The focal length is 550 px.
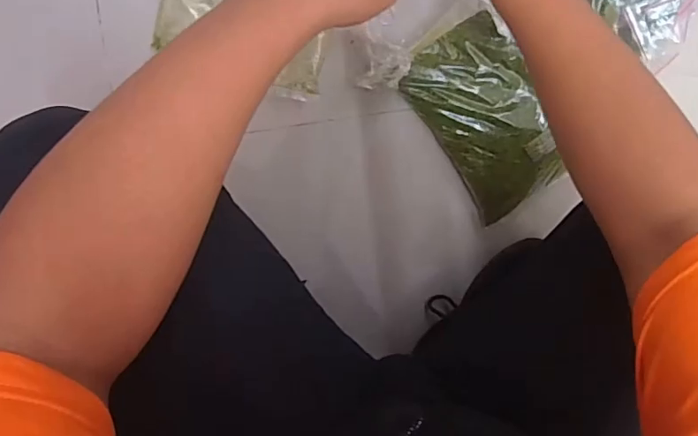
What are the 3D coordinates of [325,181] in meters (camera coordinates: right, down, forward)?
(-0.026, -0.042, 0.619)

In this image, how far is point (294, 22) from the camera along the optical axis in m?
0.269

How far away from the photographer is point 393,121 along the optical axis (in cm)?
60.1

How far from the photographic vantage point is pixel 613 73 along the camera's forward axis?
0.301 m

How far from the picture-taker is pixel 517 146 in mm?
568

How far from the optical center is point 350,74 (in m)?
0.572

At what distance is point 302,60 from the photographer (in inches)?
20.77

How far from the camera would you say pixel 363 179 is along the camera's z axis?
624 mm

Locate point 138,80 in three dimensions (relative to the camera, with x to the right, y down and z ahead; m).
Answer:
(-0.107, -0.066, 0.254)

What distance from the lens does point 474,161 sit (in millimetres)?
585

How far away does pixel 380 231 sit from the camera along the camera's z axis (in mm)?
648

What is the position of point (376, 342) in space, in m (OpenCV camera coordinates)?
(0.034, 0.163, 0.705)

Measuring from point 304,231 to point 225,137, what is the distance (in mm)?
381
